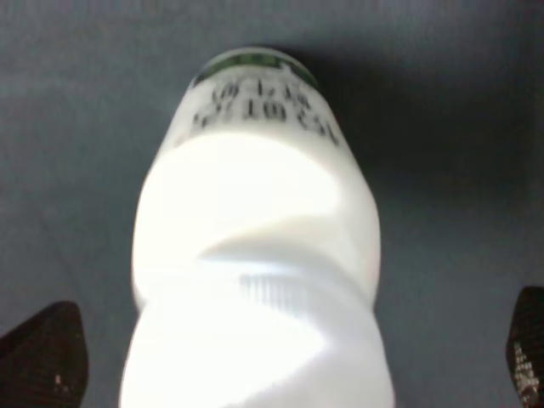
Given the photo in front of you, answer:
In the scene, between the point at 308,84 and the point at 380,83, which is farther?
the point at 380,83

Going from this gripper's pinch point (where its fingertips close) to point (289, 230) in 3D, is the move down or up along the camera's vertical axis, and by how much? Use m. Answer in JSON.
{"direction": "up", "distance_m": 0.026}

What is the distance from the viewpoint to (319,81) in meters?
0.196

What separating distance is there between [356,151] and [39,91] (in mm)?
123

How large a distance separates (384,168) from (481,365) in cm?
12.5

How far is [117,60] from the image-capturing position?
189mm

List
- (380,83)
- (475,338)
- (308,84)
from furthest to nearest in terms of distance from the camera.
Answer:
(475,338)
(380,83)
(308,84)

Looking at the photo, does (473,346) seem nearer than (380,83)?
No

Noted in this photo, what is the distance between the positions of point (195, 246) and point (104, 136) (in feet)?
0.388

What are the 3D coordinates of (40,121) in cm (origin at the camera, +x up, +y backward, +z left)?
(3.2, -19.7, 8.9)

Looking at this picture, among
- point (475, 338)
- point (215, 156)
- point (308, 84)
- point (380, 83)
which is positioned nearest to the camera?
point (215, 156)

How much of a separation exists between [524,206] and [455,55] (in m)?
0.076

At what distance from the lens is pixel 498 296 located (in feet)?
0.813

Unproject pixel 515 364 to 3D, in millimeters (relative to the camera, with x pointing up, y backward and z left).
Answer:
(-37, -122, -56)

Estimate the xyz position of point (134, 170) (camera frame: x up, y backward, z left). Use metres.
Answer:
(0.015, -0.208, 0.057)

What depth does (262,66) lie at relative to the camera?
152mm

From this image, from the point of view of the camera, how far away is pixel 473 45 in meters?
0.194

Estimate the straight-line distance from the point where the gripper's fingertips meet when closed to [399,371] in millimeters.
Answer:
162

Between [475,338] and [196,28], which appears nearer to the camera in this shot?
[196,28]

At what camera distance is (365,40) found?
7.52 inches

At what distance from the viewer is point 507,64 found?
19.8cm

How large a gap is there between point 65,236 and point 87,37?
0.273 feet

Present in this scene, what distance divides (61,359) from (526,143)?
189mm

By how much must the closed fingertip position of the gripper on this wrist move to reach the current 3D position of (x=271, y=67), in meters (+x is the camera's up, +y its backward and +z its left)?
(0.071, -0.029, 0.005)

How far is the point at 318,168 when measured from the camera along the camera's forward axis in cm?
10.6

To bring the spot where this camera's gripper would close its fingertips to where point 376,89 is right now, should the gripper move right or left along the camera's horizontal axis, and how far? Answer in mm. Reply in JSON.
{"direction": "right", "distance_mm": 35}

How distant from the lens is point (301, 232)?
100 millimetres
